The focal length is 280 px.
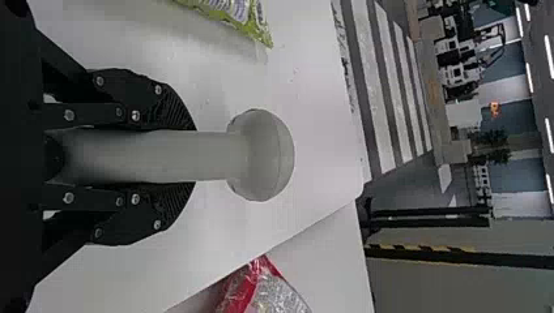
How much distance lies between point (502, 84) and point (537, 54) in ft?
9.34

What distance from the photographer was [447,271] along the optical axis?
1953 millimetres

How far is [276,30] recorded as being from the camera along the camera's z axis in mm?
417

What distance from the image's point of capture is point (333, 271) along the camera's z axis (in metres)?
0.54

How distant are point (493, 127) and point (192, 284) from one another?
1528.7 cm

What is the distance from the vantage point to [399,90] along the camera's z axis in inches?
165.14

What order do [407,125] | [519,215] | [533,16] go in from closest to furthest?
1. [407,125]
2. [533,16]
3. [519,215]

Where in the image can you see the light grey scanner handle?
(162, 155)

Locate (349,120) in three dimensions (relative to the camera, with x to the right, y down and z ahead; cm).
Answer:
(13.9, -7.1, 57.9)

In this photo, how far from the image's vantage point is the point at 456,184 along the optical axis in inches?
321.35

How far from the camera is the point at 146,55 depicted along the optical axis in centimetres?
25.2

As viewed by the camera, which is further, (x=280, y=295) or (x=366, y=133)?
(x=366, y=133)

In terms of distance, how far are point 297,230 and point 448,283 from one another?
207.6 centimetres

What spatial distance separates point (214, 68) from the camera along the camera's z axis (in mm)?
312

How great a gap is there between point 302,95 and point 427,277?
211.3 centimetres

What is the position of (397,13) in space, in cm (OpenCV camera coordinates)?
(203.3, -248.2, 492.4)

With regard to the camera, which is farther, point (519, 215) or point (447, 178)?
point (519, 215)

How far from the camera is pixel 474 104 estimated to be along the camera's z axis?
293.03 inches
